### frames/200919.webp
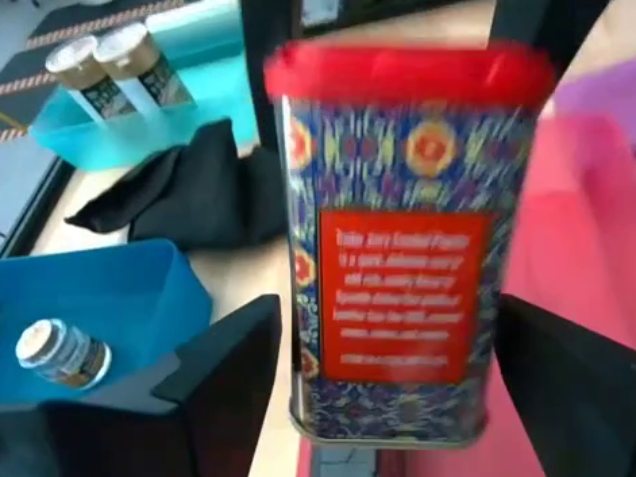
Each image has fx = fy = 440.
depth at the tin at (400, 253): 0.080 m
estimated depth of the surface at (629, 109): 0.306 m
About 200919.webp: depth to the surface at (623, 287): 0.257 m
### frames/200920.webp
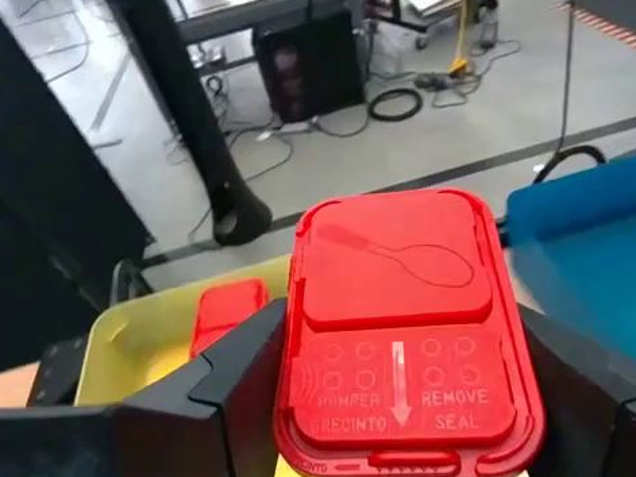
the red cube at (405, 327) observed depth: 0.082 m
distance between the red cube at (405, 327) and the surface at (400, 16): 2.940 m
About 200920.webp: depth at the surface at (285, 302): 0.097 m
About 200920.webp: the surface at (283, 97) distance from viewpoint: 2.272 m
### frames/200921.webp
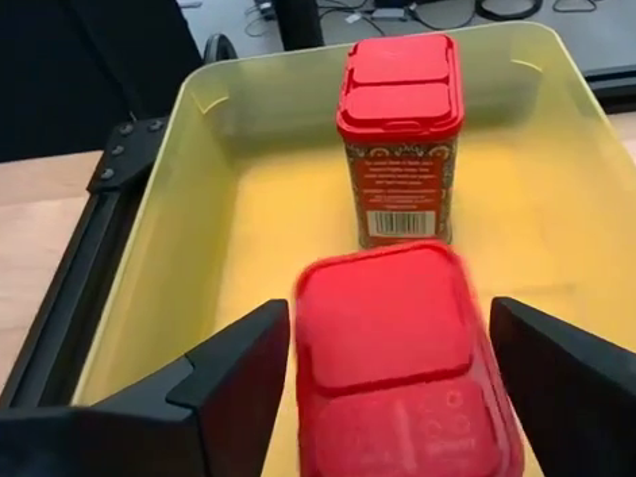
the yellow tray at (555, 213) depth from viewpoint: 0.218 m
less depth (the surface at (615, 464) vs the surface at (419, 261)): The surface at (615, 464)
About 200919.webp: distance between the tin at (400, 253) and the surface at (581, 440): 0.043 m
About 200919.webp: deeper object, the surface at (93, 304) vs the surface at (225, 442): The surface at (93, 304)
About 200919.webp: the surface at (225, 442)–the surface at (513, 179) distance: 0.066 m
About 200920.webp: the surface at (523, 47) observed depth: 2.578 m
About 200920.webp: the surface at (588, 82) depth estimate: 2.134 m
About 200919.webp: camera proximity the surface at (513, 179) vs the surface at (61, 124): The surface at (513, 179)
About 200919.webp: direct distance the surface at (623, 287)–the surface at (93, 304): 0.416 m
